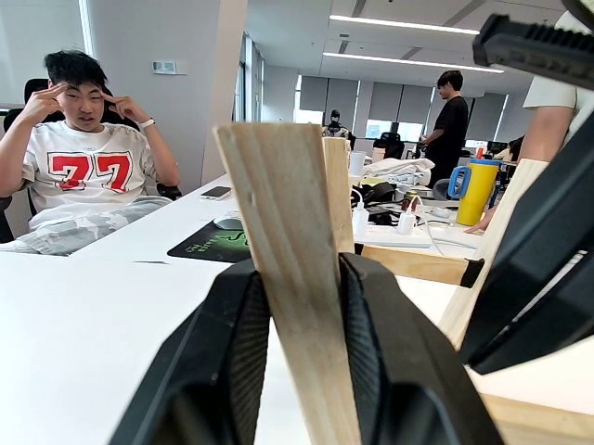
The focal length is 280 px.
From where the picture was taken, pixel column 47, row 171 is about 1.081 meters away.
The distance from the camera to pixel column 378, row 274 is 0.074 meters.
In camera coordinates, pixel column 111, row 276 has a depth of 0.449 meters.
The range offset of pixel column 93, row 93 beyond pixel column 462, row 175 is 0.175 meters.
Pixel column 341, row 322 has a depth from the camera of 0.085 meters.
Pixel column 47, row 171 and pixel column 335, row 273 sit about 1.440 meters from each other.
